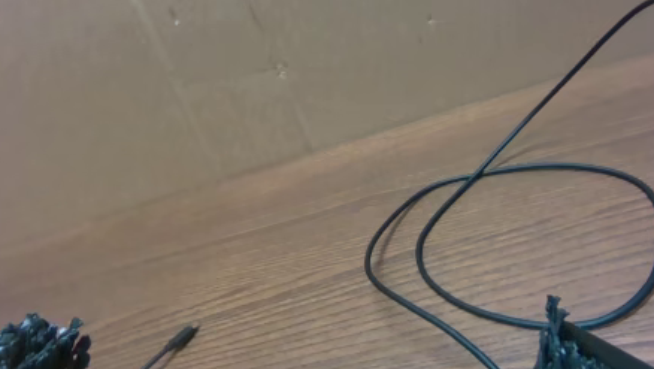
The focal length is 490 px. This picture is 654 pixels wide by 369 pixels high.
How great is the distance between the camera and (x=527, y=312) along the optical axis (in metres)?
0.314

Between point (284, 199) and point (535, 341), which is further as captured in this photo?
point (284, 199)

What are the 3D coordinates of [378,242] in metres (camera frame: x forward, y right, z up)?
(0.436, 0.045, -0.051)

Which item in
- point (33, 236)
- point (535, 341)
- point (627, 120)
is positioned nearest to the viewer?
point (535, 341)

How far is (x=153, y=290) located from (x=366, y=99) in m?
0.339

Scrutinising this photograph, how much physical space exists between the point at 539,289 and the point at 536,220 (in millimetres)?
74

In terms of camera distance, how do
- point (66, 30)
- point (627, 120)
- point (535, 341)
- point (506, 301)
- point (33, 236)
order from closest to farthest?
1. point (535, 341)
2. point (506, 301)
3. point (627, 120)
4. point (66, 30)
5. point (33, 236)

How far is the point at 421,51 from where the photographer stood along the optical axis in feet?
1.904

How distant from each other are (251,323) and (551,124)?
1.149 ft

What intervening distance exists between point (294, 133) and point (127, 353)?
0.340 metres

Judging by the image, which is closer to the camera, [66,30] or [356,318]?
[356,318]

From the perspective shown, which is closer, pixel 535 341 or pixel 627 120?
pixel 535 341

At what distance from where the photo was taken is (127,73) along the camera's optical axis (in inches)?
24.99

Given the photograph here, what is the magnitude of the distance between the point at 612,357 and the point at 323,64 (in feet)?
1.819

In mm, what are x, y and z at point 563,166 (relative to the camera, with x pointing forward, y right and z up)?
(426, 205, 16)

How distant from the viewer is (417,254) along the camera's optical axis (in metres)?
0.398

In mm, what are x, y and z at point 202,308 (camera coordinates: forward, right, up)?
(447, -115, -114)

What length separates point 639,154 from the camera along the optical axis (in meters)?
0.403

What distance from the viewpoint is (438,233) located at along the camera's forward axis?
0.414 m

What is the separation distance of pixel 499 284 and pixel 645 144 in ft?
0.631

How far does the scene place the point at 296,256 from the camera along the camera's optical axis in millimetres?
463

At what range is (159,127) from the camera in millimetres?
669

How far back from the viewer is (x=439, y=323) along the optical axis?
0.309 meters
